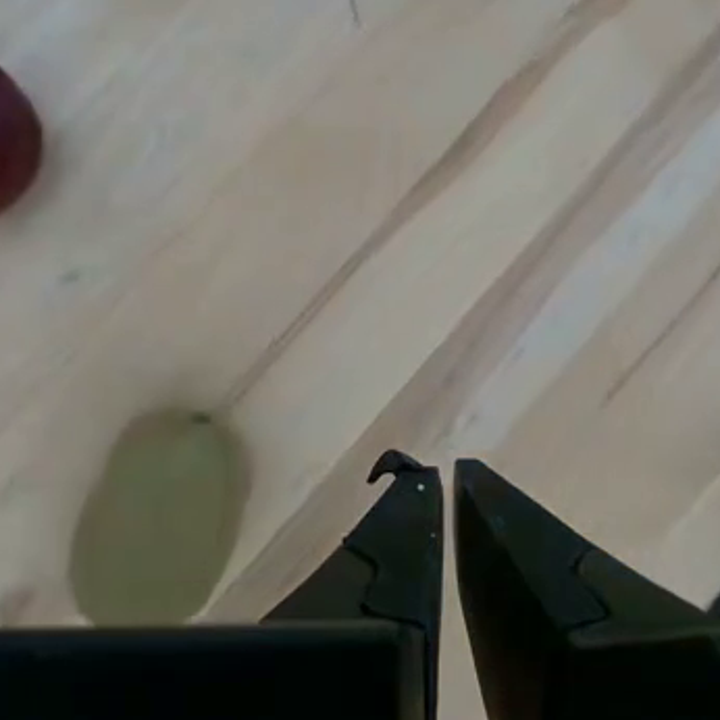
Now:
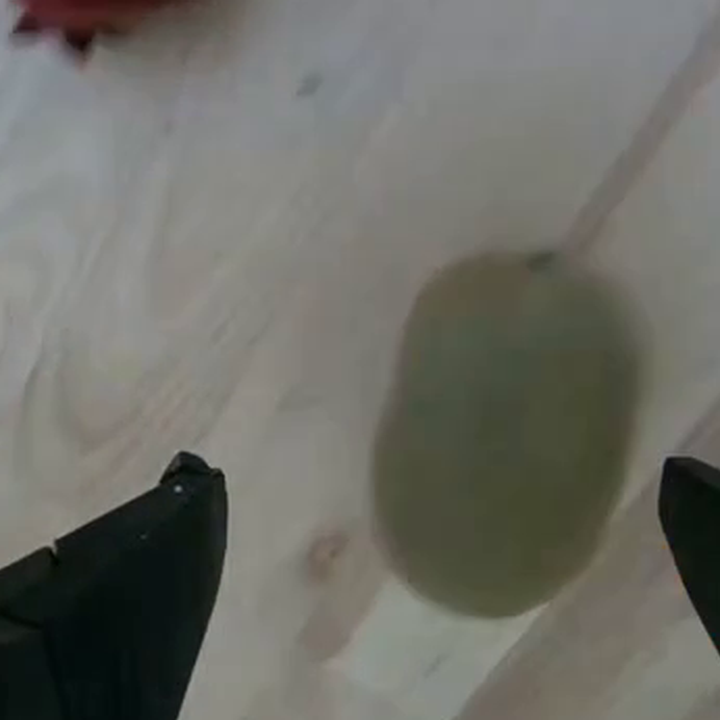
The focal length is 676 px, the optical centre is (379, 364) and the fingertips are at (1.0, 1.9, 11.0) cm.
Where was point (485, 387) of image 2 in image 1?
[153, 494]
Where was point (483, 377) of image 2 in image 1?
[153, 487]
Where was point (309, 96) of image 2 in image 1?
[67, 284]
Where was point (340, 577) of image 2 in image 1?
[27, 619]
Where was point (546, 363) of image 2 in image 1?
[194, 482]
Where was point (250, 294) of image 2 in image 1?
out of view
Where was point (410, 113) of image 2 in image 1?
[133, 311]
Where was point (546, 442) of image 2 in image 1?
[186, 533]
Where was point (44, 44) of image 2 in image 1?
out of view
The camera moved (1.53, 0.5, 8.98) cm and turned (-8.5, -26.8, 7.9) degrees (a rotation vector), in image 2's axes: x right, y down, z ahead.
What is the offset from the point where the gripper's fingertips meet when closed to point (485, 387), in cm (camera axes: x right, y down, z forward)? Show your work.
Match in image 1: (153, 494)
Lens distortion: small
Without the rotation = (153, 494) rotated by (8.5, 26.8, -7.9) degrees = (490, 394)
Shift in y = 394 - 387 = 7 px, too small to triangulate
Depth: about 14.9 cm
Right of the camera = (x - centre x) * depth / focal length = (485 - 379) * 14.9 / 676 = 2.3 cm
Down from the camera = (y - centre y) * depth / focal length = (387 - 364) * 14.9 / 676 = 0.5 cm
From the fingertips = (right, down, depth) - fingertips = (2.3, 0.5, 14.9) - (1.0, 1.9, 11.0) = (1.3, -1.4, 3.9) cm
Would the fingertips close on that exact spot? no
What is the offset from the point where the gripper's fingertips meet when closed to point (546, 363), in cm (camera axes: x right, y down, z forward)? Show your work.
Match in image 1: (194, 482)
Lens distortion: small, but the shift is too small to rely on once the turn is undone
Depth: about 14.5 cm
Right of the camera = (x - centre x) * depth / focal length = (546 - 379) * 14.5 / 676 = 3.6 cm
Down from the camera = (y - centre y) * depth / focal length = (363 - 364) * 14.5 / 676 = 0.0 cm
From the fingertips = (right, down, depth) - fingertips = (3.6, 0.0, 14.5) - (1.0, 1.9, 11.0) = (2.6, -1.9, 3.5) cm
Would the fingertips close on that exact spot? no
